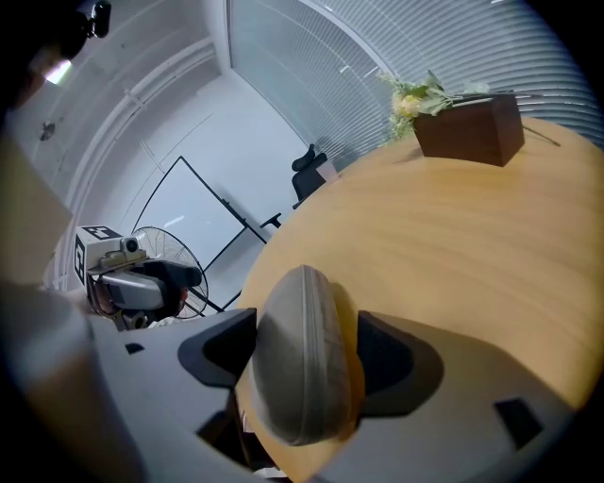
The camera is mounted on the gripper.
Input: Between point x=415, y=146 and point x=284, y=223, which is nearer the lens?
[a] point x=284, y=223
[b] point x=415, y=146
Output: [b]
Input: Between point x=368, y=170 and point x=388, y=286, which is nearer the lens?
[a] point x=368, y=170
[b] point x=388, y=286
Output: [b]
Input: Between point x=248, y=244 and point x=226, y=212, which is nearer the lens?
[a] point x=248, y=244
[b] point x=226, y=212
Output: [b]
